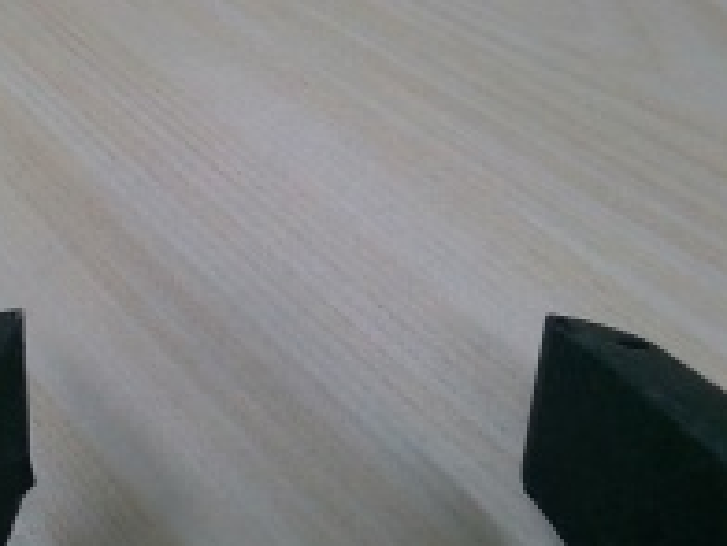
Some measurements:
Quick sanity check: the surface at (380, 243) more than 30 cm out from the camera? No
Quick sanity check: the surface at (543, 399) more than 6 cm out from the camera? Yes
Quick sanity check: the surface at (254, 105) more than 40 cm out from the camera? No
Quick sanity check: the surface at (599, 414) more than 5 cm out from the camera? Yes
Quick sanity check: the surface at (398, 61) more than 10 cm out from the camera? Yes
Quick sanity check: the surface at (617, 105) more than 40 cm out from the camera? No
